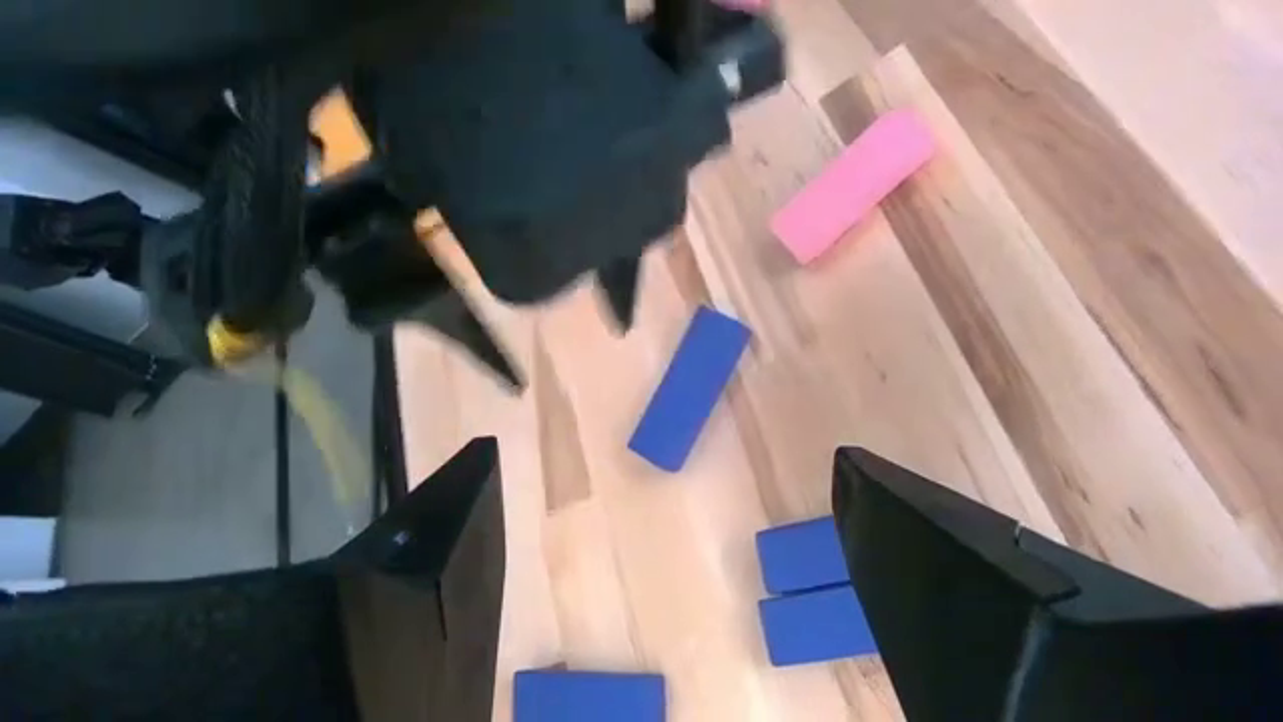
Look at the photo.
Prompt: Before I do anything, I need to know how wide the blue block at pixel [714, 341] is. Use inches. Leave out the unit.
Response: 1.0

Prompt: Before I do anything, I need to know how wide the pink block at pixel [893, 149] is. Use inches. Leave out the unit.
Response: 1.0

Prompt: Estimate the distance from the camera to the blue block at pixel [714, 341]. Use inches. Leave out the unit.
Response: 11.9

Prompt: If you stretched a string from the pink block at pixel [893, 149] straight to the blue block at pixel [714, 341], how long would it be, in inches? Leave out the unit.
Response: 4.4

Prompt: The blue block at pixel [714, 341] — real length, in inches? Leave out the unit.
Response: 3.0

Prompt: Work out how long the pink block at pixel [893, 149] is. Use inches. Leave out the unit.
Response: 3.0

